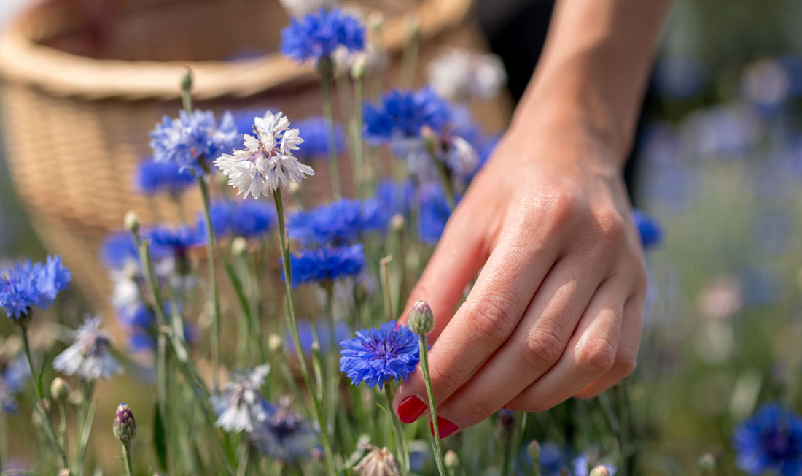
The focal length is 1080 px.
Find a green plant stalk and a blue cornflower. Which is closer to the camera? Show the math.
Green plant stalk: at (297, 336), depth ≈ 46.0 cm
Blue cornflower: at (331, 223), depth ≈ 56.4 cm
Compare the depths: 46.0 < 56.4
Closer to the camera: green plant stalk
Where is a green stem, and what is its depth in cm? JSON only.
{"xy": [213, 283], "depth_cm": 53.4}
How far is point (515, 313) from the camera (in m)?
0.453
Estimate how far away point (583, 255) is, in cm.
46.8
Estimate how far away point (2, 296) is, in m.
0.468
